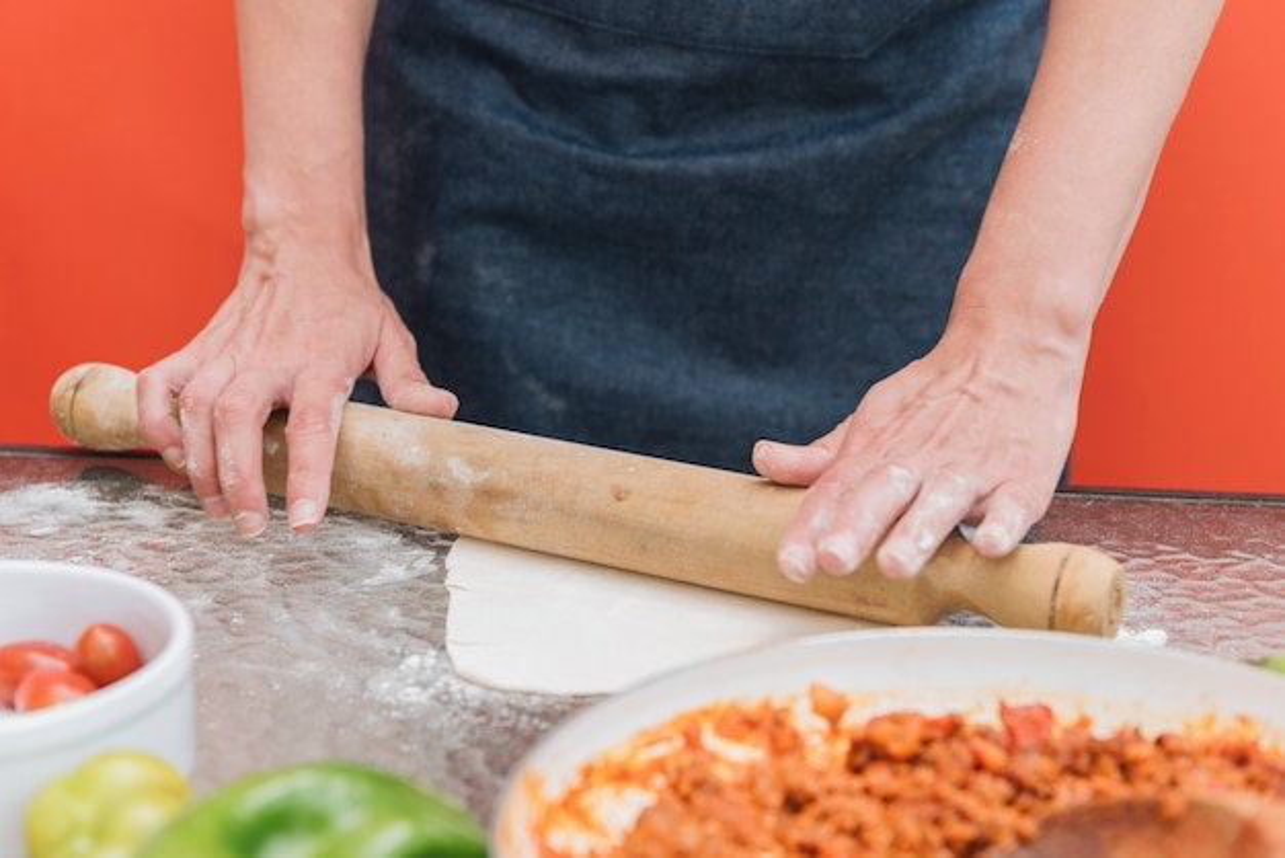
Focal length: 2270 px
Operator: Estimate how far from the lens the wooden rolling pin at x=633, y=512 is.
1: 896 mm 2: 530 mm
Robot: 1
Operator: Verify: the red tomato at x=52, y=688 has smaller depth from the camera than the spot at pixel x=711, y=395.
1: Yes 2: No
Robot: 1
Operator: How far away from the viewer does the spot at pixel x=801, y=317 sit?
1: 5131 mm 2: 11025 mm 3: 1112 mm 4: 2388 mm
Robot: 3
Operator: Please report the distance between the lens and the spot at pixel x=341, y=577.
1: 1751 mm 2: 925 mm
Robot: 2
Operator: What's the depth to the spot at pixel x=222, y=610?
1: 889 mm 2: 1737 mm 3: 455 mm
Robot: 1
